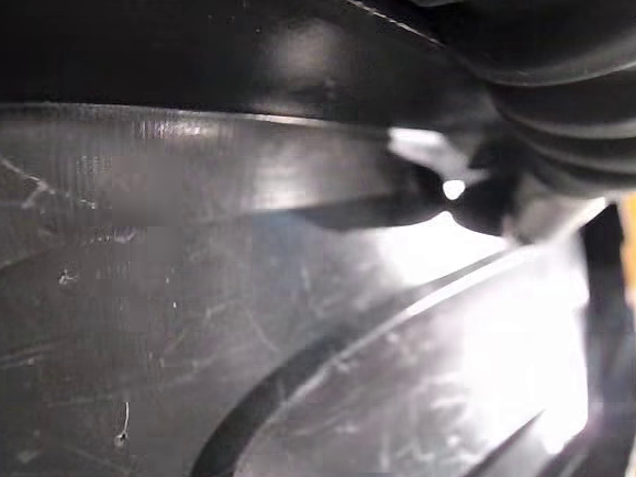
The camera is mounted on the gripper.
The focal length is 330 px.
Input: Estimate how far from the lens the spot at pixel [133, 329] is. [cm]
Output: Its depth is about 6.9 cm.
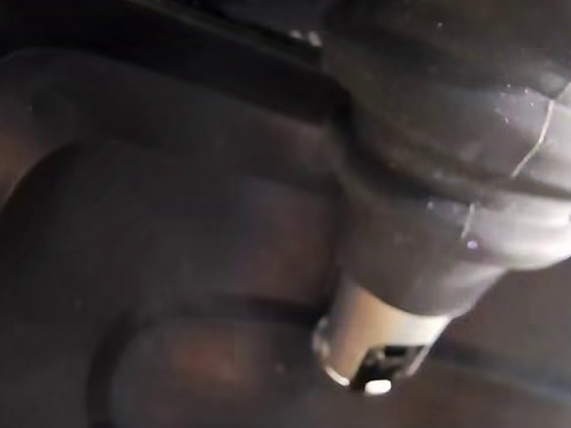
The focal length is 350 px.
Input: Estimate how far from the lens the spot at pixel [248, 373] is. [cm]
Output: Its depth is about 9.9 cm.
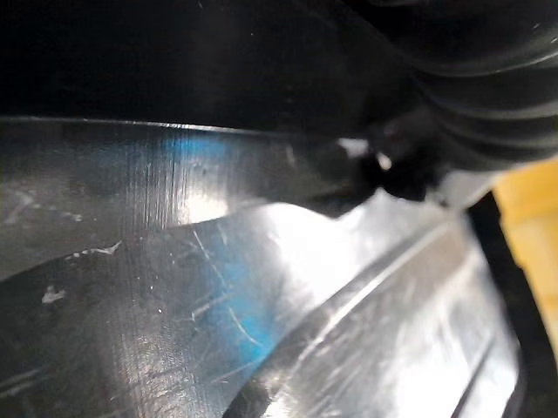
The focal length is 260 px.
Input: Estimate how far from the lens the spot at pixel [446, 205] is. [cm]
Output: Its depth is about 12.7 cm.
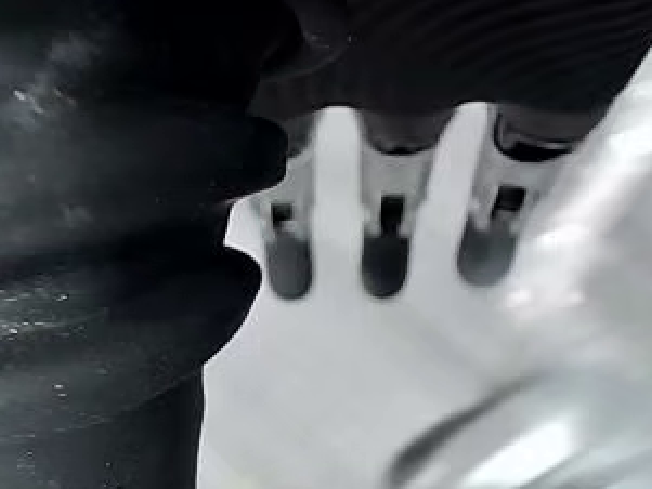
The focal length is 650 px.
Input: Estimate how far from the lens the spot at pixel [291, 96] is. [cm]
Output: Its depth is about 10.6 cm.
